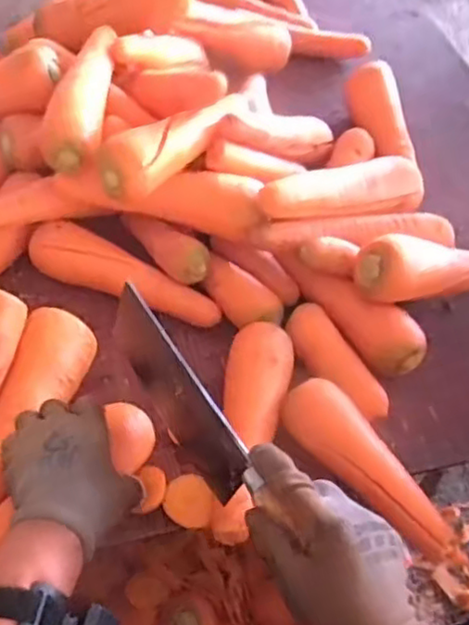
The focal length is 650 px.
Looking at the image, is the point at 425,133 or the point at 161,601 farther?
the point at 425,133

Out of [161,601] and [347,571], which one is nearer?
[347,571]

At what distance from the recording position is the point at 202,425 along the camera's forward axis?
490 mm

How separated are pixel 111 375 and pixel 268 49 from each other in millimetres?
470

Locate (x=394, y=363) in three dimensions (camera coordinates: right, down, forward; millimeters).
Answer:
(147, 53, 624)

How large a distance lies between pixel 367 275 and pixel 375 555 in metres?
0.29

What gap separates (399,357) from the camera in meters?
0.62

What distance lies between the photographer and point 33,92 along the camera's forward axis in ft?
2.28

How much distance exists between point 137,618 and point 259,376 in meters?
0.28

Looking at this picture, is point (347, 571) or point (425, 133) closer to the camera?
point (347, 571)

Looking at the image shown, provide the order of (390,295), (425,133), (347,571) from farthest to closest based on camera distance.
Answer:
(425,133), (390,295), (347,571)

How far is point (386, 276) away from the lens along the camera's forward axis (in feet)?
2.01

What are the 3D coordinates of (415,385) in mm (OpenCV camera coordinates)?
(172, 76, 640)

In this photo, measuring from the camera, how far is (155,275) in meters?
0.66

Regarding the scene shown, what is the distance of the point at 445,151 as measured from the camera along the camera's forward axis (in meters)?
0.86

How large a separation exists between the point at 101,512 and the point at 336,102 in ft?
2.16

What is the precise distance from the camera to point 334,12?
1042 mm

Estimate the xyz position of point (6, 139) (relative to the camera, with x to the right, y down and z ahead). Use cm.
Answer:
(-23.3, -16.5, 69.9)

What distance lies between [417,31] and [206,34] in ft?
1.05

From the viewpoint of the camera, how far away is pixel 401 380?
644 millimetres

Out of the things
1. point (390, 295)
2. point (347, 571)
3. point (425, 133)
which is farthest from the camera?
point (425, 133)

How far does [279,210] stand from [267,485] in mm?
303

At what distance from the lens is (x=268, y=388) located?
0.59 meters
